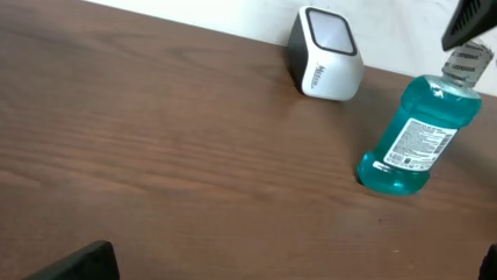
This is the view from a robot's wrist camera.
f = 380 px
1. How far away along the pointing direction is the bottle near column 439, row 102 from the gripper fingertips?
23.9 cm
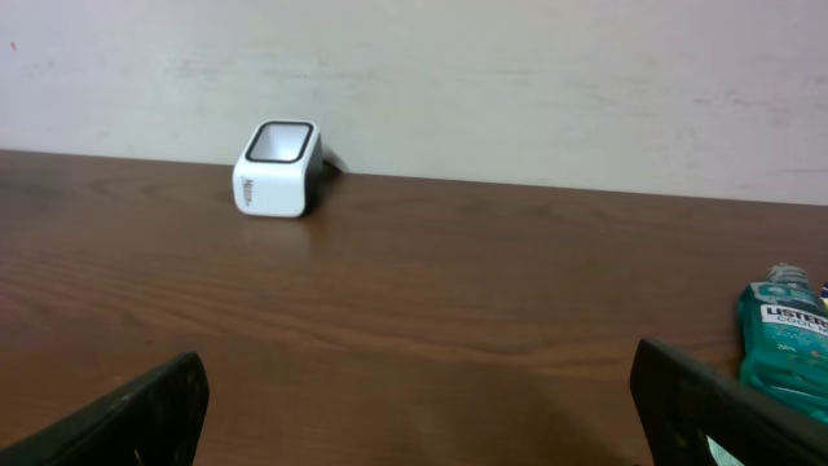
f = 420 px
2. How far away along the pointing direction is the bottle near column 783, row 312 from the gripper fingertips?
20.2 cm
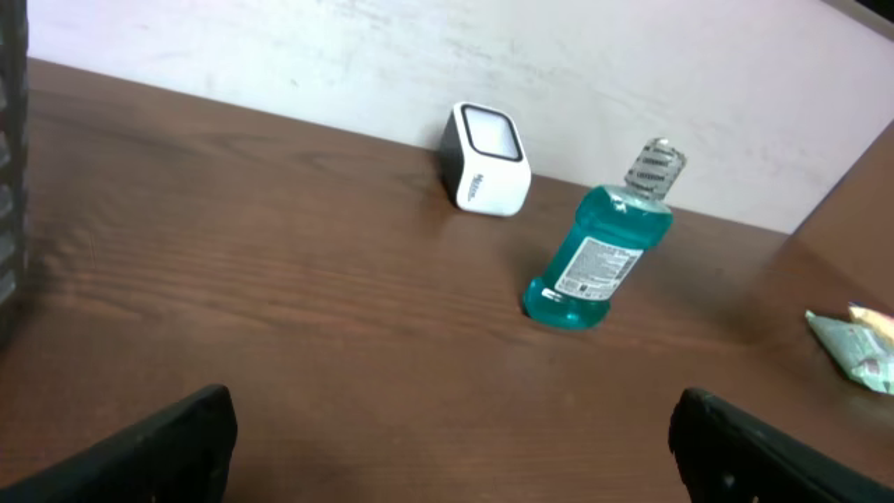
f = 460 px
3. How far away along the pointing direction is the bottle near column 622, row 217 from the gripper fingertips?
23.9 cm
